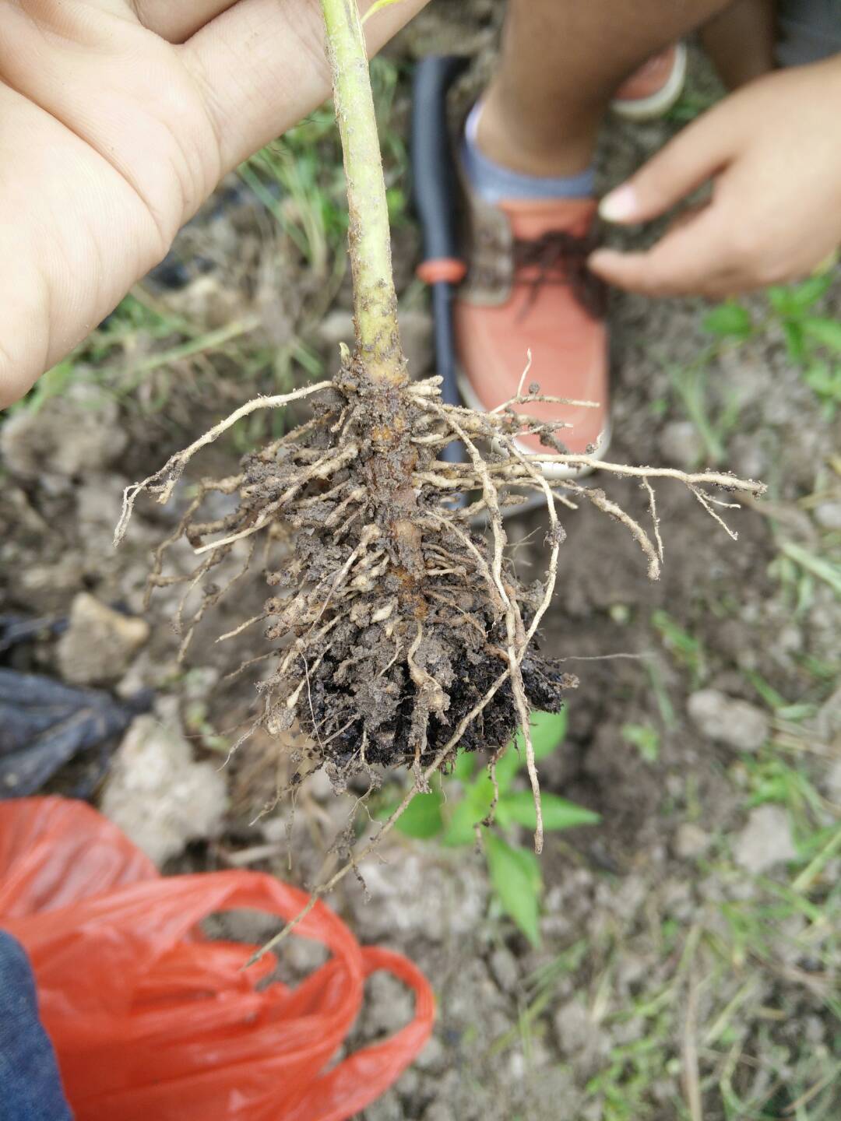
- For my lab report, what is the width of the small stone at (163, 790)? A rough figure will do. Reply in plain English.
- About 3 in.
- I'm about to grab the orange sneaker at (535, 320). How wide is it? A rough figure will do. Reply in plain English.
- About 4 in, judging by the image.
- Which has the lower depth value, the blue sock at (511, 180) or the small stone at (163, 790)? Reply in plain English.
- The small stone, I think.
